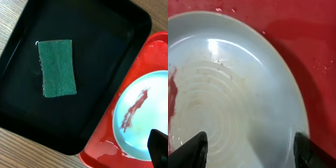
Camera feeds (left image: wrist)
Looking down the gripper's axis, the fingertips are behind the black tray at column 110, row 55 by 205 mm.
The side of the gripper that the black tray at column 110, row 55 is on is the right.
